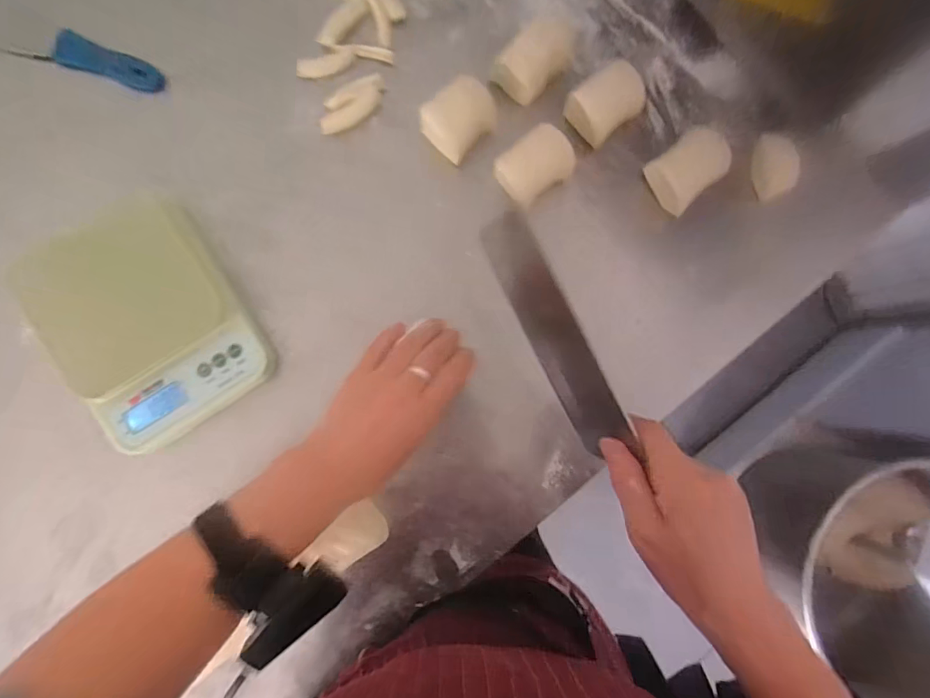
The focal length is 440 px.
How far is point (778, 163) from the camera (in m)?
0.416
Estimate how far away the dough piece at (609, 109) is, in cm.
41.7
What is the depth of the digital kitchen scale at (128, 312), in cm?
39.4
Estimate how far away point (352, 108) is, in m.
0.410
